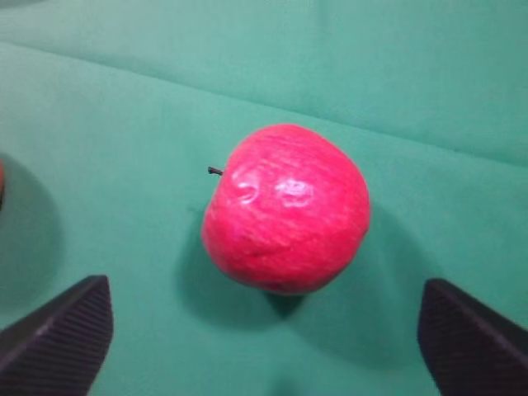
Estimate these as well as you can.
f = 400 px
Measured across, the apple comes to 6 cm.
